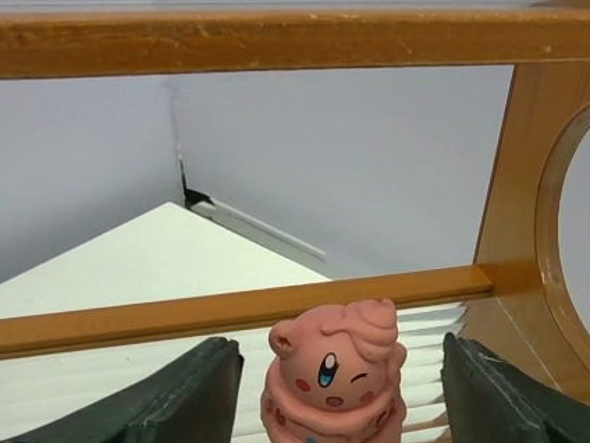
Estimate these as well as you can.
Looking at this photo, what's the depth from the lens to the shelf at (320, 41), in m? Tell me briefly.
Somewhere near 0.096 m.
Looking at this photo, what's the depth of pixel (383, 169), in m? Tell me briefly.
Somewhere near 0.479 m.
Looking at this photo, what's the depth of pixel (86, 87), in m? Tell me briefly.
Somewhere near 0.555 m.
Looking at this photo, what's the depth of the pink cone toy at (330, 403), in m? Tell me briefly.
Somewhere near 0.126 m.
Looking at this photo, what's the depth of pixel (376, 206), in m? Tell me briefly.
Somewhere near 0.502 m.
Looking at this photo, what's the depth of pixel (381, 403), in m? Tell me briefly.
Somewhere near 0.128 m.
